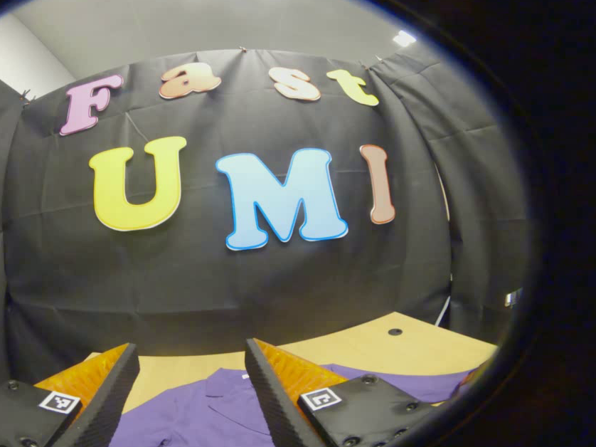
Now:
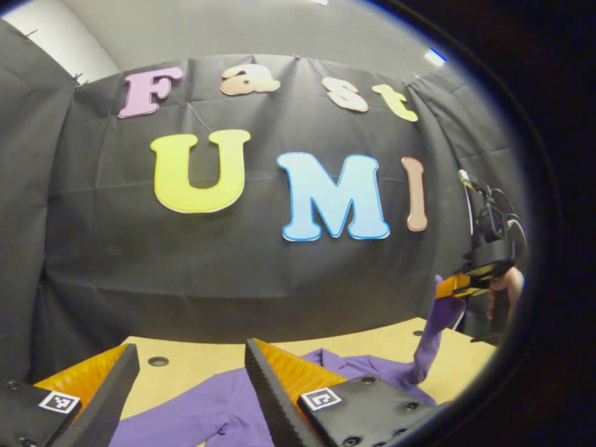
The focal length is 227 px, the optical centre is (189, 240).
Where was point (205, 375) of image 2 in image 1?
[158, 390]
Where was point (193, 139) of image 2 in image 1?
[128, 151]
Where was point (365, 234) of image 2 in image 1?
[319, 235]
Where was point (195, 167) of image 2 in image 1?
[131, 181]
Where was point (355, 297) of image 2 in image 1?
[316, 301]
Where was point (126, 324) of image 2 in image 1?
[87, 341]
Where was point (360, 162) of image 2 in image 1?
[309, 157]
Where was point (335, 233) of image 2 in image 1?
[284, 237]
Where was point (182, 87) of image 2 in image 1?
[122, 95]
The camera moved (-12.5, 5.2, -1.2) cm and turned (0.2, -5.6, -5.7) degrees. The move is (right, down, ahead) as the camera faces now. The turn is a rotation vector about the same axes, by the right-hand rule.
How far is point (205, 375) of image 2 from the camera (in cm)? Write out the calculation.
Match in image 1: (158, 390)
Lens distortion: too large to triangulate
Depth ≈ 50.8 cm
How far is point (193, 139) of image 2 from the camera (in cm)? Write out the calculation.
Match in image 1: (128, 151)
Lens distortion: too large to triangulate
Depth ≈ 79.5 cm
